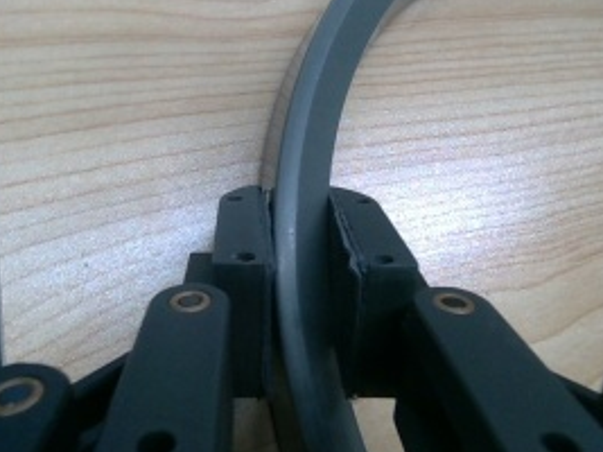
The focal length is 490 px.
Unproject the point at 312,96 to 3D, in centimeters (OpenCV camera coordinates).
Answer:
(0.2, -2.4, 9.3)

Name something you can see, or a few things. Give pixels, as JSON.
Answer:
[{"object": "grey ring", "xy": [301, 200]}]

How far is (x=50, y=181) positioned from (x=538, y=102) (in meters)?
0.134

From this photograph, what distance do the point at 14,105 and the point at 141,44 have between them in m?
0.034

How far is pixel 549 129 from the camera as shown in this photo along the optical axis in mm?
146

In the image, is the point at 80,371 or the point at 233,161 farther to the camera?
the point at 233,161

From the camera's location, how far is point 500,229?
0.132m

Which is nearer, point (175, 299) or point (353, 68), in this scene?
point (175, 299)

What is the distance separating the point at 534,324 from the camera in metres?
0.126

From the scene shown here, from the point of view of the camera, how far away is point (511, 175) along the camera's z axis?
0.453 feet

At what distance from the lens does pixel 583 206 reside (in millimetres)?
141

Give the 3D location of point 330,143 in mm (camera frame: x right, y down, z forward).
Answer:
(5, -16, 96)

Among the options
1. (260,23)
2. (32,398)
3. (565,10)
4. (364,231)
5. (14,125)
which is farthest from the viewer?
(565,10)

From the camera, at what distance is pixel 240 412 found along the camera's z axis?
0.092 m

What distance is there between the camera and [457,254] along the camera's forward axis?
126 mm

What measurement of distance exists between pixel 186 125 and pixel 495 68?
0.301ft

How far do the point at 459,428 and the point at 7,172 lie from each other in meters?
0.101

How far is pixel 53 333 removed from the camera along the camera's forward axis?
9.6cm
